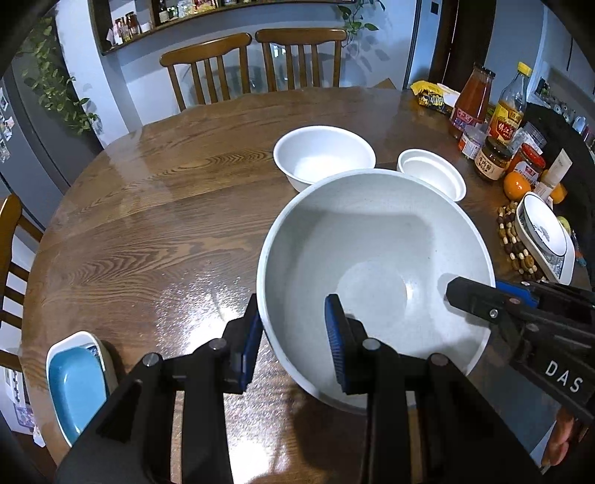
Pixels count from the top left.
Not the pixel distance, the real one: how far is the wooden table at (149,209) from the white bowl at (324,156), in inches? approx. 10.1 in
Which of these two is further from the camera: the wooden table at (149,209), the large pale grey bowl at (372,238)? the wooden table
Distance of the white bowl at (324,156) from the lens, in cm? approx. 29.1 cm
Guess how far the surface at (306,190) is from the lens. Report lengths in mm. approx. 134 mm
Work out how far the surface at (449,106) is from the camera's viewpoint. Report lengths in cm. approx. 39.0 cm
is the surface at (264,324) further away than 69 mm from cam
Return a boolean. true
